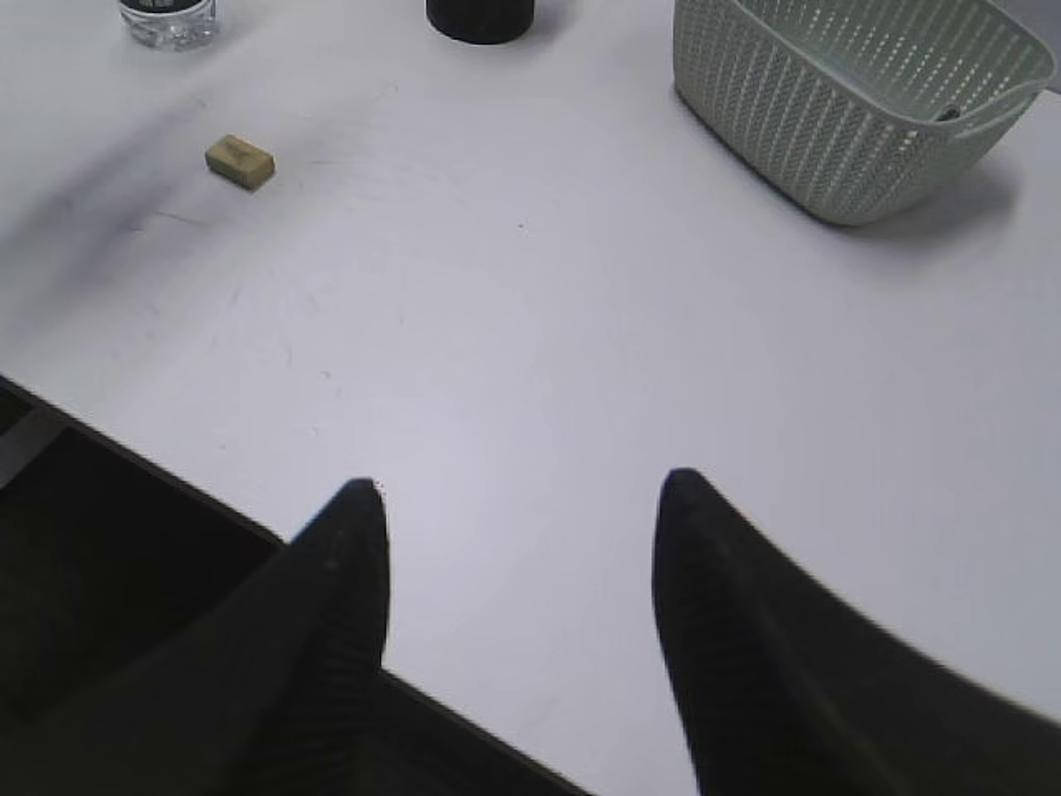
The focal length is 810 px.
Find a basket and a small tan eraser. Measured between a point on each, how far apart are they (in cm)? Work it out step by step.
Basket: at (859, 103), depth ≈ 42.2 cm
Small tan eraser: at (234, 158), depth ≈ 46.3 cm
Difference in the image plane ≈ 33.7 cm
Depth difference = 46.3 - 42.2 = 4.1 cm
Distance = sqrt(difference in the image plane^2 + depth difference^2) = sqrt(33.7^2 + 4.1^2) = 33.9 cm
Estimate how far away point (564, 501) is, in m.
0.372
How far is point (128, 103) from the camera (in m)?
0.498
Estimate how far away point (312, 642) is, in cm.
8.2
